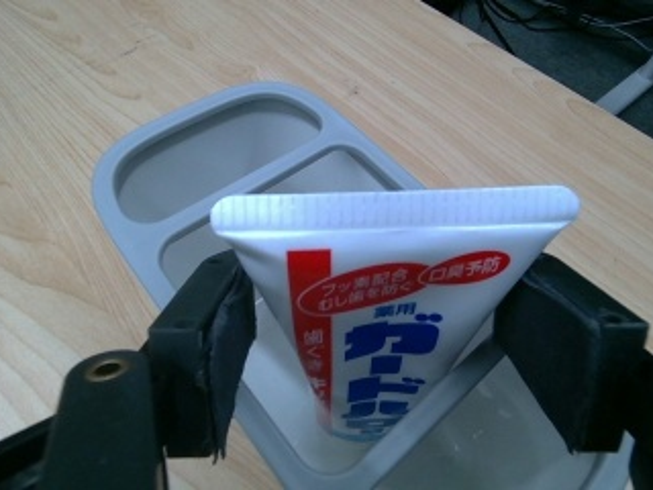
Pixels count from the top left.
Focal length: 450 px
Q1. What distance separates the toothpaste tube at pixel column 388, row 307 from the camera?
A1. 7.1 centimetres.

Q2. distance camera point column 529, row 243
A2. 6.4 centimetres.

Q3. How far does the camera sit from point column 172, row 319?
A3. 6.9 centimetres.

Q4. Does the camera see point column 390, row 119 from a shorter distance than point column 556, row 278?
A4. No.

Q5. the depth at point column 321, row 168?
A5. 14.6 centimetres.

